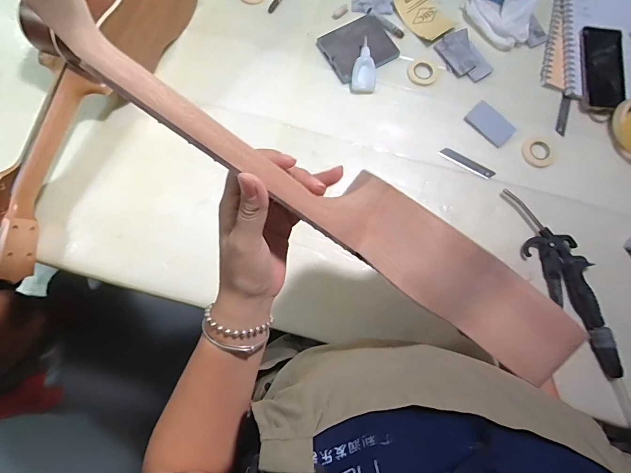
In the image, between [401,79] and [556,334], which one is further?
[401,79]

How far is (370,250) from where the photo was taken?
0.907 feet

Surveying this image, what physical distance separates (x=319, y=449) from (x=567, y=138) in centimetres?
61.8

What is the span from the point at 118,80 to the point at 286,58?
0.533m

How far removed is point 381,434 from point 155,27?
0.644 m

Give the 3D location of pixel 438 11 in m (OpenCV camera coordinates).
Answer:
(0.228, -0.419, 0.657)

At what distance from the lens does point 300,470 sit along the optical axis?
0.199 m

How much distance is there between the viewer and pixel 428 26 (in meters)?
0.660

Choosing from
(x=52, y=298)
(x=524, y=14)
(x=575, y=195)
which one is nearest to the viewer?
(x=575, y=195)

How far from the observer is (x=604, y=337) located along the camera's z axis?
0.528 metres

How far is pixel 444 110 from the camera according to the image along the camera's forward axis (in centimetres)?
62.3

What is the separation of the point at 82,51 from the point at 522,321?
14.40 inches

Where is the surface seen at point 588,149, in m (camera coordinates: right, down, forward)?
(0.441, -0.141, 0.579)

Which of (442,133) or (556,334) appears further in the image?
(442,133)

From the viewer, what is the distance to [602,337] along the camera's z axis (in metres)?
0.530

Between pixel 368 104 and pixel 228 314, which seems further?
pixel 368 104

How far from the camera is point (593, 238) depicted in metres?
0.565

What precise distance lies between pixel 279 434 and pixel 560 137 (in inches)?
24.60

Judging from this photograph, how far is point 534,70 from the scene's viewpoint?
2.026 ft

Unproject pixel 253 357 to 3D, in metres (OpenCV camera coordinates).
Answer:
(-0.052, 0.101, 0.302)

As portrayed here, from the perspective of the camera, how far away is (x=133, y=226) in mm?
554

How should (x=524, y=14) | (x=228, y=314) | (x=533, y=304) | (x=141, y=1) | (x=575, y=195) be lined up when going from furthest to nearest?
(x=524, y=14) → (x=575, y=195) → (x=141, y=1) → (x=533, y=304) → (x=228, y=314)
